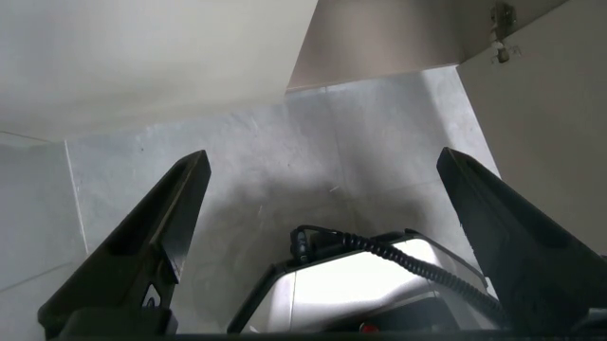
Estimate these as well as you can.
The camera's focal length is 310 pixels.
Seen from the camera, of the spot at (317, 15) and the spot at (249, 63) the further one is the spot at (317, 15).
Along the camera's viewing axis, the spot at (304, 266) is 17.3 inches out.
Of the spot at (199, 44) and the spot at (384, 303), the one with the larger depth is the spot at (384, 303).
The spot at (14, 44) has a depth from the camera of 8.6 inches.
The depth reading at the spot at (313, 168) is 27.2 inches.
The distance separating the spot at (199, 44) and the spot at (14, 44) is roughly 5.2 inches.
